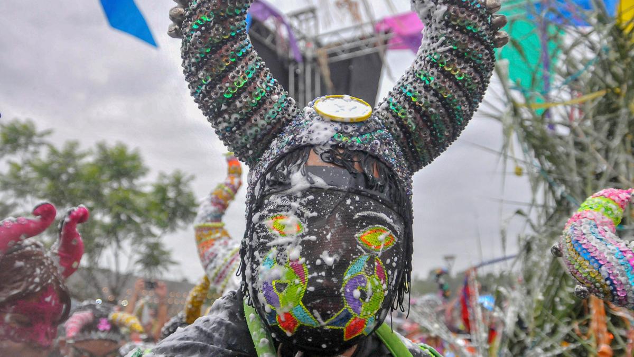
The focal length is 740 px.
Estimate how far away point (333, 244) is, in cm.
89.2
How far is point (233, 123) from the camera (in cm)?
97.2
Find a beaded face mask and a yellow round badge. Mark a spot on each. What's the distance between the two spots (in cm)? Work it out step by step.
Beaded face mask: pixel (324, 261), depth: about 88.5 cm
Yellow round badge: pixel (343, 108), depth: about 96.9 cm
Gap in the image plane: about 19.1 cm
Depth gap = 96.9 - 88.5 = 8.4 cm
Distance = sqrt(gap in the image plane^2 + depth gap^2) = sqrt(19.1^2 + 8.4^2) = 20.9 cm
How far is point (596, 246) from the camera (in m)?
0.920
